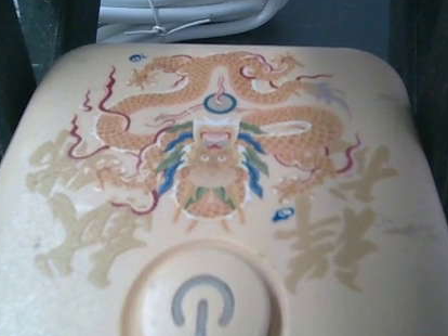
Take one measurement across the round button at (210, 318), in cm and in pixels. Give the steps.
Real size ~ 1.2 cm
Edges: (140, 318), (269, 318)
Size in the image = 269 - 140 = 129 px
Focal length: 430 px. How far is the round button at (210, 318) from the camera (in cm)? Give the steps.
Distance from the camera = focal length * real size / size in the image = 430 * 1.2 / 129 = 4.0 cm
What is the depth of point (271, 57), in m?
0.07
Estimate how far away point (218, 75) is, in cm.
6.4
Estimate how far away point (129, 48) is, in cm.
6.7
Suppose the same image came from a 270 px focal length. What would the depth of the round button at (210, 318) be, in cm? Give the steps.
Distance from the camera = focal length * real size / size in the image = 270 * 1.2 / 129 = 2.5 cm
